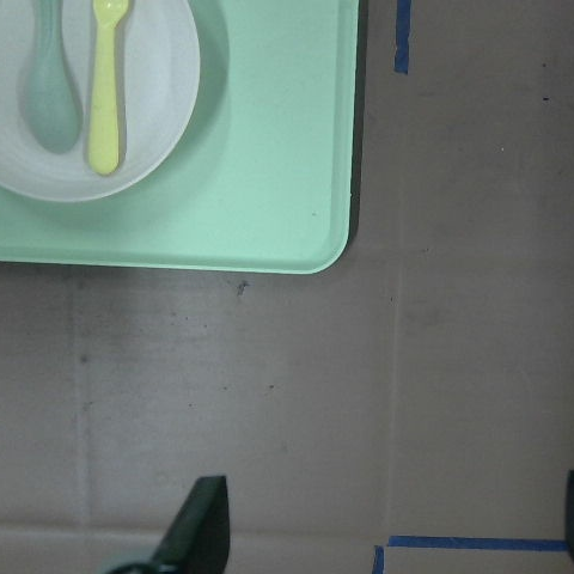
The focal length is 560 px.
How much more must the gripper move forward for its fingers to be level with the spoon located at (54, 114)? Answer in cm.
26.5 cm
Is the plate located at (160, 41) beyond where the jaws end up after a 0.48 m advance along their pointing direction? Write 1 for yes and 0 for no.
0
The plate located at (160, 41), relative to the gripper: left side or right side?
left
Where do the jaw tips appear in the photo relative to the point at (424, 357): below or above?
below
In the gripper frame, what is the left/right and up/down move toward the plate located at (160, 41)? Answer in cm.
15.4 cm left / 21.2 cm up
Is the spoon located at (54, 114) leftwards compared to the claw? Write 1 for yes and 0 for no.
1
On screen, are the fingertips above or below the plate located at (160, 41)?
below
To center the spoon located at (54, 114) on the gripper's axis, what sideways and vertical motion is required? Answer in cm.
23.5 cm left / 16.0 cm up
